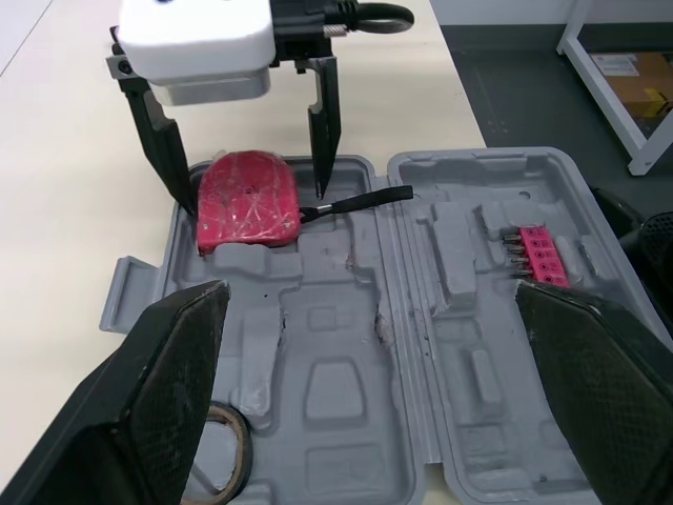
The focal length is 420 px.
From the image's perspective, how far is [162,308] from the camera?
0.074 metres

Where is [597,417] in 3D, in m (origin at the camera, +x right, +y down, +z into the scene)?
(0.044, 0.028, 0.070)

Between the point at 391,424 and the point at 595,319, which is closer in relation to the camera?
the point at 595,319

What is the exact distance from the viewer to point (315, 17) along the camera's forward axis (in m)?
0.168

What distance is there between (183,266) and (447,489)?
0.563 ft

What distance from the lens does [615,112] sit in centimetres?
126.8

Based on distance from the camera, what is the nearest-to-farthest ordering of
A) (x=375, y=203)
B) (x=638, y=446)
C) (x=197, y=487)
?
(x=638, y=446) → (x=197, y=487) → (x=375, y=203)

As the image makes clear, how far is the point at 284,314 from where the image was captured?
0.220 meters

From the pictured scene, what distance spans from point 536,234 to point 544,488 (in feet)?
0.420

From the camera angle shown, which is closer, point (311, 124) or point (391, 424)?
point (391, 424)

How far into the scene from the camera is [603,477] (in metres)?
0.069

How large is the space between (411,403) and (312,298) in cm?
7.7

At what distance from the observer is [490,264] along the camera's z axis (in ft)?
0.760

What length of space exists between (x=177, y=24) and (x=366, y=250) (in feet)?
0.460

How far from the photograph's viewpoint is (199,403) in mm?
78

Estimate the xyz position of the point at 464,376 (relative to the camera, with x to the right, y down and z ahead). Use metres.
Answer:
(0.060, 0.058, 0.198)

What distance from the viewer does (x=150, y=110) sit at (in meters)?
0.197

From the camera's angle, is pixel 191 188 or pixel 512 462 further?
pixel 191 188

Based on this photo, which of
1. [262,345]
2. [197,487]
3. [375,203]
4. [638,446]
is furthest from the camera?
[375,203]

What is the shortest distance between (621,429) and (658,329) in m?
0.166

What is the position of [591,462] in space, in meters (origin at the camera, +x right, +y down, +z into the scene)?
(0.045, 0.037, 0.072)

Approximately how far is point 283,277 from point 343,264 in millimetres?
35

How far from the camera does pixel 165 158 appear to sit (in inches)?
8.44
